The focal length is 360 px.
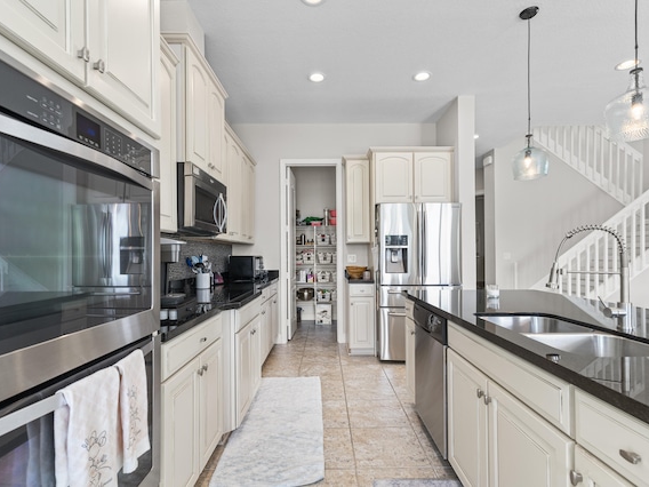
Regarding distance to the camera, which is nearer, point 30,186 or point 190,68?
point 30,186

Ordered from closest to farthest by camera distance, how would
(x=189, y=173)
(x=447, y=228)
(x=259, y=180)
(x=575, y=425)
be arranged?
(x=575, y=425)
(x=189, y=173)
(x=447, y=228)
(x=259, y=180)

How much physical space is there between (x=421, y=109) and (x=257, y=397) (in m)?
3.65

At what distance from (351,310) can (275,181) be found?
196 centimetres

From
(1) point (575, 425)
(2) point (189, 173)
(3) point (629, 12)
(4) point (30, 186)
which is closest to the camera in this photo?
(4) point (30, 186)

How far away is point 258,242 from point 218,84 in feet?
7.80

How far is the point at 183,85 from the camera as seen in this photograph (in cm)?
212

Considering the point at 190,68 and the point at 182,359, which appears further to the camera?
the point at 190,68

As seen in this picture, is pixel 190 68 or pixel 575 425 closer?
pixel 575 425

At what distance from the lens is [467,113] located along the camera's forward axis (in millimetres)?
4029

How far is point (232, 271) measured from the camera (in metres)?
4.09

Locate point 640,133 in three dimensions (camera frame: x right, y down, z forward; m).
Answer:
(1.80, -0.63, 2.04)

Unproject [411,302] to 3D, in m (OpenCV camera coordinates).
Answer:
(0.64, 0.43, 2.62)

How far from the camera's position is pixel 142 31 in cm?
126

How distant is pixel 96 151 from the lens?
3.06ft

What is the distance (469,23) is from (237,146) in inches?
92.3

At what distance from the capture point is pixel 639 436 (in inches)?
28.2

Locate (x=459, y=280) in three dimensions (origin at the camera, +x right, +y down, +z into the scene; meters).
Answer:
(1.49, 0.41, 3.93)

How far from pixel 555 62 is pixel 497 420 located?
3.41m

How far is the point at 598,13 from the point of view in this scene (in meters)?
2.60

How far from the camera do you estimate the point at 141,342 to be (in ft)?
3.90

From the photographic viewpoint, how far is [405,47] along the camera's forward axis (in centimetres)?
303

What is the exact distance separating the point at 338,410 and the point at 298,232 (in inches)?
152
